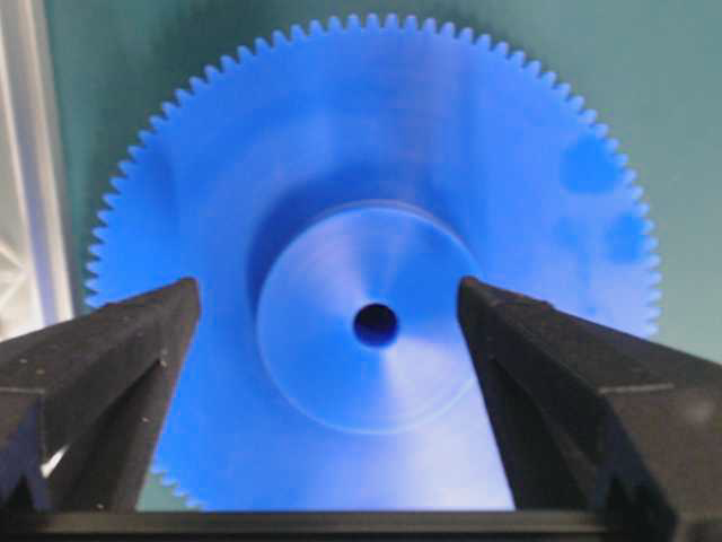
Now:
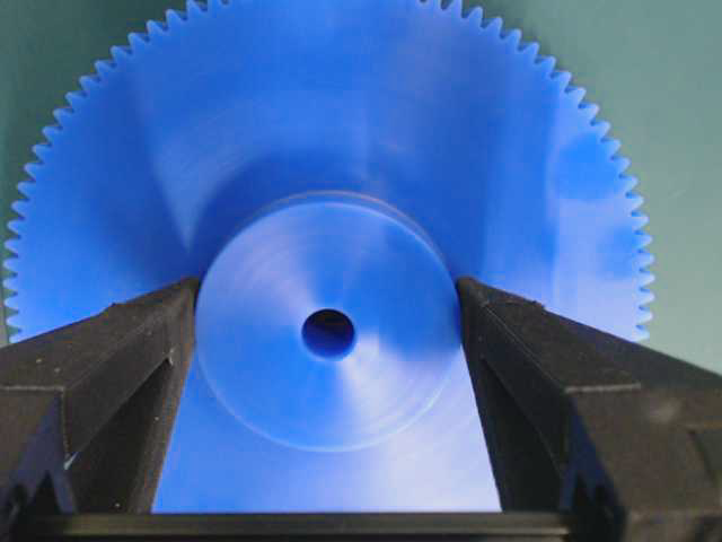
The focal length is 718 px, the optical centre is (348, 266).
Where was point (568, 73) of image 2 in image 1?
[567, 85]
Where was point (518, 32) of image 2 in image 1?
[520, 52]
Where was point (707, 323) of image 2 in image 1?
[713, 299]
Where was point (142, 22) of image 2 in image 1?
[204, 66]
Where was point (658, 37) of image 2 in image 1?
[642, 49]
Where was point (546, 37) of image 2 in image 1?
[545, 56]
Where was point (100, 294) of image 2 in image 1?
hidden
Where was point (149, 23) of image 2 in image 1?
[211, 65]
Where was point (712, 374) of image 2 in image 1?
on the gripper
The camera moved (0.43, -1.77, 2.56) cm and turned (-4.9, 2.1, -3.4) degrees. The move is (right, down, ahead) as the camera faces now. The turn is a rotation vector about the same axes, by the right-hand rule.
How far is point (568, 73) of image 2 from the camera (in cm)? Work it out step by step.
Match in image 1: (567, 85)
Lens distortion: small
Without the rotation = (567, 85) rotated by (4.9, -2.1, 3.4) degrees = (556, 33)
Shift in y = 33 - 73 = -40 px
Pixels from centre = 33 - 266 = -233 px
Depth = (focal length * move down - pixels from centre * move ahead) / shift = (718 * (-1.77) - (-233) * 2.56) / (-40) = (-1270.86 - (-596.48)) / (-40) = -674.38 / (-40) = 16.9 cm
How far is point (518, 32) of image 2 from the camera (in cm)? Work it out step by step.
Match in image 1: (520, 52)
Lens distortion: small
Without the rotation = (520, 52) rotated by (4.9, -2.1, 3.4) degrees = (511, -4)
Shift in y = -4 - 32 = -36 px
Pixels from centre = -4 - 266 = -270 px
Depth = (focal length * move down - pixels from centre * move ahead) / shift = (718 * (-1.77) - (-270) * 2.56) / (-36) = (-1270.86 - (-691.2)) / (-36) = -579.66 / (-36) = 16.1 cm
